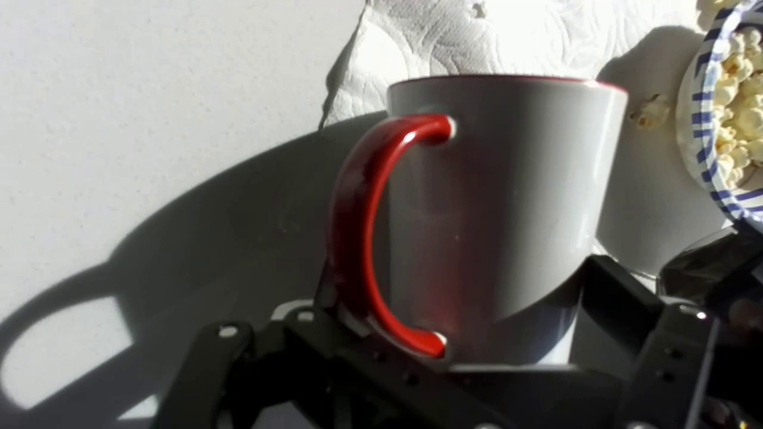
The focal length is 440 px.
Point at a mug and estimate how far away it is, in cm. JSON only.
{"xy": [504, 139], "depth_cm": 11.7}
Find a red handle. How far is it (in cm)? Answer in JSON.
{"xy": [401, 131], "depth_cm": 11.2}
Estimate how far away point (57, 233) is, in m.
0.163
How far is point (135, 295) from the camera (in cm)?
17.5
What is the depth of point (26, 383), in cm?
16.4
